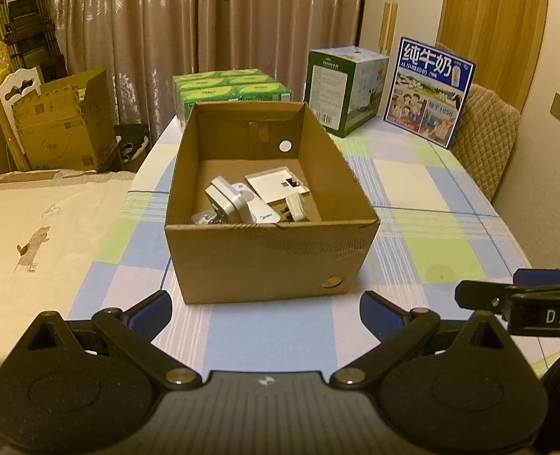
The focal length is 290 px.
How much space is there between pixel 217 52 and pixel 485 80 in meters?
1.318

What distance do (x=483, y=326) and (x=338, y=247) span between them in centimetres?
22.4

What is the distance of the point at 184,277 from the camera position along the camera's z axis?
29.4 centimetres

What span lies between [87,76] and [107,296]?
1.113 meters

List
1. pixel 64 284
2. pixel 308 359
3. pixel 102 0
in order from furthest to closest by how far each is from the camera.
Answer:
pixel 102 0
pixel 64 284
pixel 308 359

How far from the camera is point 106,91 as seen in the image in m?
1.016

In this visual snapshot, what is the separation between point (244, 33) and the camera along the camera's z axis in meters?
1.319

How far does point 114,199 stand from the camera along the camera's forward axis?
85.7cm

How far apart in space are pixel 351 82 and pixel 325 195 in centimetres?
33.3

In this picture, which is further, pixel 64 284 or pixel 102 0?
pixel 102 0

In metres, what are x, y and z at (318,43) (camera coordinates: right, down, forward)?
(0.221, -1.004, 1.342)

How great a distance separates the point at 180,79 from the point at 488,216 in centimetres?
84.2

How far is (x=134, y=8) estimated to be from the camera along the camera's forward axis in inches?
44.10

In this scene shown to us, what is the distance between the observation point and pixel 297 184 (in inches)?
20.75

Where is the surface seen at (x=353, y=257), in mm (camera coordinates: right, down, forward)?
(82, 33, 313)

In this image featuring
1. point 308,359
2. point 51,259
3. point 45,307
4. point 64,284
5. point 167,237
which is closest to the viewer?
point 167,237

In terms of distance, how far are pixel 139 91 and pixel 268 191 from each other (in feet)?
5.019

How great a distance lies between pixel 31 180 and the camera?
90.6 centimetres

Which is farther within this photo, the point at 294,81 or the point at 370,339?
the point at 294,81

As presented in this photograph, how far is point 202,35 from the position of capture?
1.242 metres

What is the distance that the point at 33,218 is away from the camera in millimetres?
760

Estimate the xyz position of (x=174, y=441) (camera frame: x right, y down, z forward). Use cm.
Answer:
(-1.8, 3.9, 3.9)

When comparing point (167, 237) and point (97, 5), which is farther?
point (97, 5)
